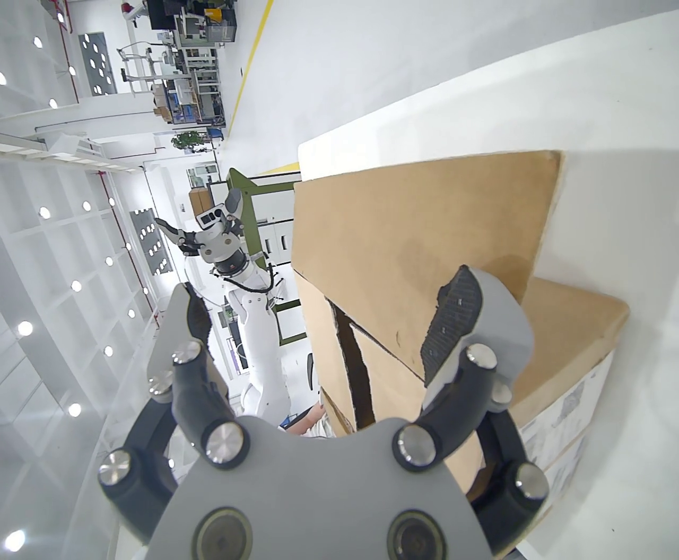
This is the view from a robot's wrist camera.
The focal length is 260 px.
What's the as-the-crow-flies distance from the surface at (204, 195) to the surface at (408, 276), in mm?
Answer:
1875
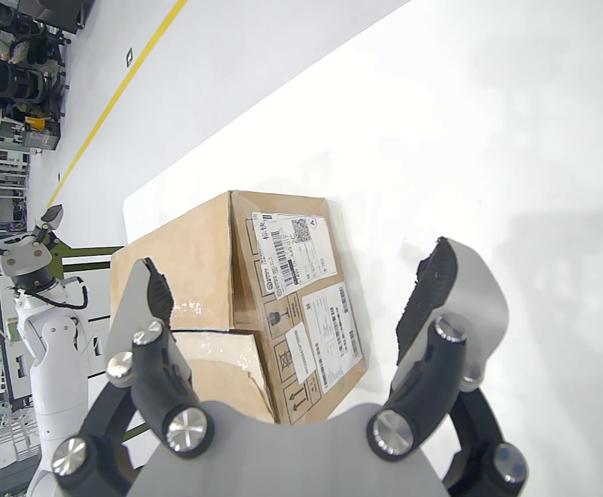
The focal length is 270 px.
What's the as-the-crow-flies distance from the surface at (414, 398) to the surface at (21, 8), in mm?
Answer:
4536
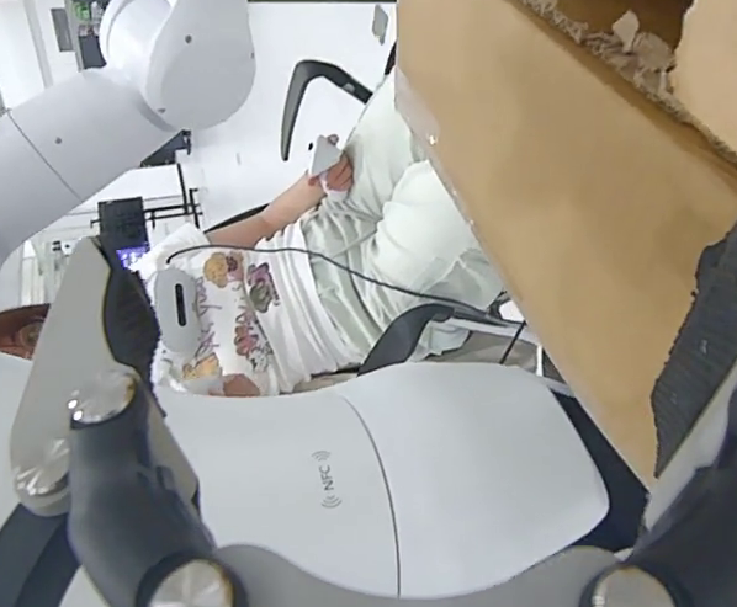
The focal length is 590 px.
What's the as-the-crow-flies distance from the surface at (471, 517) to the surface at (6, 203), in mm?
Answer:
411
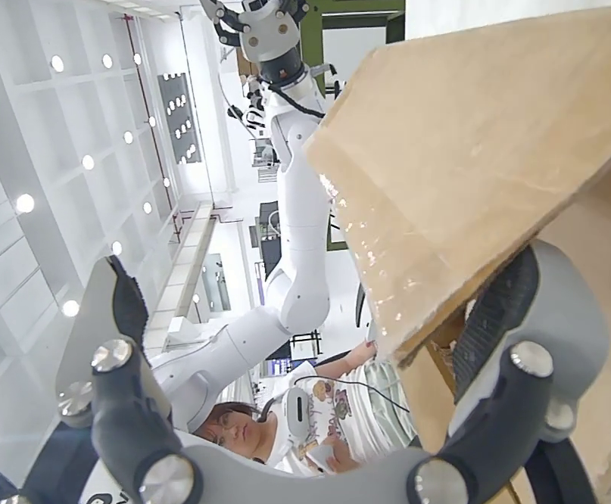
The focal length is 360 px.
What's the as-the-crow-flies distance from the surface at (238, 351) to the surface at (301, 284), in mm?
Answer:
163
